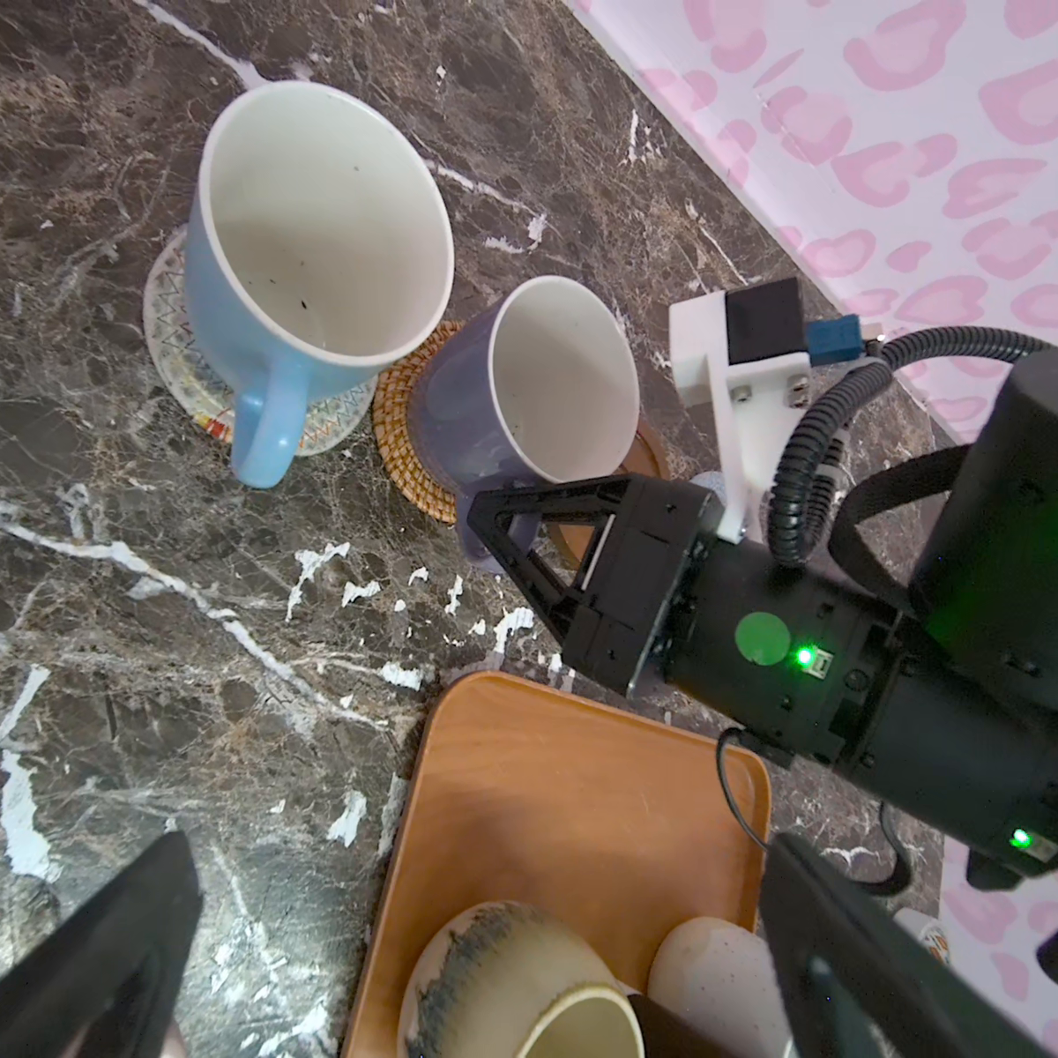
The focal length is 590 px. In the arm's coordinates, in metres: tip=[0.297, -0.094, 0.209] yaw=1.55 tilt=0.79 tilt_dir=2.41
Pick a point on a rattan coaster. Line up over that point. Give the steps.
Rattan coaster: pixel (399, 439)
Spot straight below the gripper: (214, 694)
Gap right in the image ~ 0.084 m
Gap up in the image ~ 0.116 m
Image right, in the arm's axes = (cos(yaw), sin(yaw)) = (cos(1.55), sin(1.55)) = (0.021, 1.000)
Image up, in the arm's axes = (-sin(yaw), cos(yaw)) = (-1.000, 0.021)
Move = gap right * image right + gap up * image up = 0.084 * (0.021, 1.000) + 0.116 * (-1.000, 0.021) = (-0.114, 0.086) m
Target = tip + move = (0.297, -0.094) + (-0.114, 0.086) = (0.183, -0.008) m
Distance to move = sqrt((-0.114)**2 + 0.086**2) = 0.143 m
Lined up already (within 0.02 m)? 0.143 >= 0.02, so no
